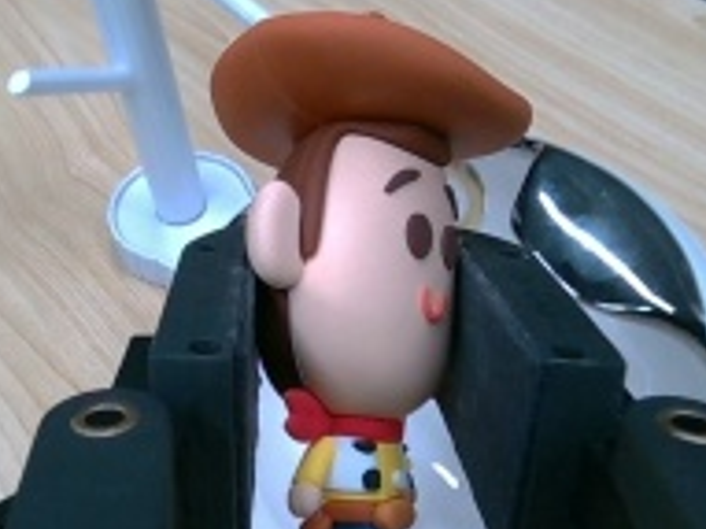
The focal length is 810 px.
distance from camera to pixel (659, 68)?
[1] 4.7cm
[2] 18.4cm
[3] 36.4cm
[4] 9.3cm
[3] 36.4cm
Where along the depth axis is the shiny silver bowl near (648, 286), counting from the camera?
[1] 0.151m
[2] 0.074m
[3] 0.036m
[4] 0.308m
[1] 0.151m
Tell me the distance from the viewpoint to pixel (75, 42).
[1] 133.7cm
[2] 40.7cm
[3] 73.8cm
[2] 40.7cm
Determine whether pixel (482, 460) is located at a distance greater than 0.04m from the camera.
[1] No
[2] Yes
[2] Yes
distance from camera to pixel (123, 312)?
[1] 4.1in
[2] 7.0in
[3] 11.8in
[3] 11.8in
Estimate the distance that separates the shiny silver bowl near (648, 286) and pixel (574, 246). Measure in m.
0.015m
